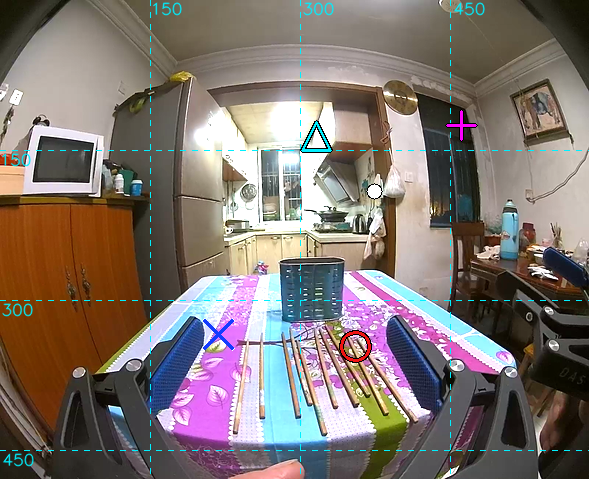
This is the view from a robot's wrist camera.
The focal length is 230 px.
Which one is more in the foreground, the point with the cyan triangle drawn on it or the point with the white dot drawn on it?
The point with the white dot drawn on it

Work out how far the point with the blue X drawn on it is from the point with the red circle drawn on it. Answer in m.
0.29 meters

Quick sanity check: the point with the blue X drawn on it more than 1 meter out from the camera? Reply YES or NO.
NO

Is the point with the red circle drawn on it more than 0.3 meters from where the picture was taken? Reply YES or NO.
YES

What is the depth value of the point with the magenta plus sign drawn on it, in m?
1.66 meters

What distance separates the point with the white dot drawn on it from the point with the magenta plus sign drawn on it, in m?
1.44 meters

